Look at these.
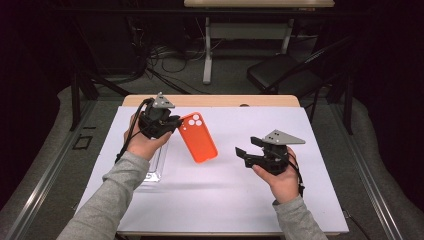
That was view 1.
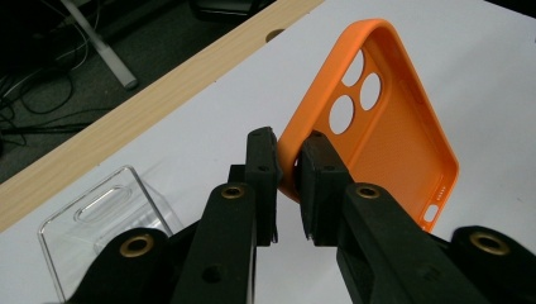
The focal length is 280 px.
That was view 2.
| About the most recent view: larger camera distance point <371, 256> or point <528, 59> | Point <528, 59> |
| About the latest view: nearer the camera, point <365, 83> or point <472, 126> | Point <472, 126> |
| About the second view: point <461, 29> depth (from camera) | 406 mm |
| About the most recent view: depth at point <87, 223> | 307 mm |
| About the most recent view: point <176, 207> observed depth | 322 mm |
